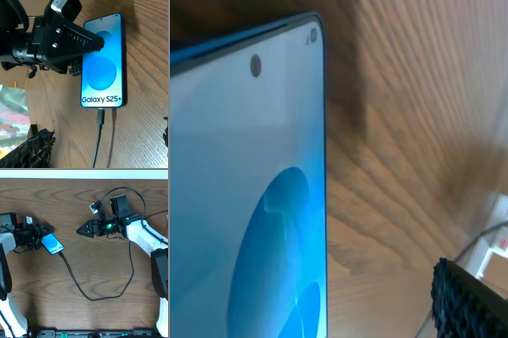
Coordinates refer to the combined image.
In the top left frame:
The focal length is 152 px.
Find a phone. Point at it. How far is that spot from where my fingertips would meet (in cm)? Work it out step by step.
Where the fingertips would meet: pixel (102, 138), depth: about 9.5 cm
Phone: pixel (103, 65), depth: about 25.0 cm
Forward = object depth - fingertip depth = 25.0 - 9.5 = 15.5 cm
Right of the fingertips: about 0.2 cm
Down from the fingertips: about -6.4 cm
Straight-line distance = sqrt(forward^2 + right^2 + down^2) = sqrt(15.5^2 + 0.2^2 + (-6.4)^2) = 16.8 cm
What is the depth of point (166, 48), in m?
0.183
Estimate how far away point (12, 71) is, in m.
0.791
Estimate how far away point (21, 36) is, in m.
0.242
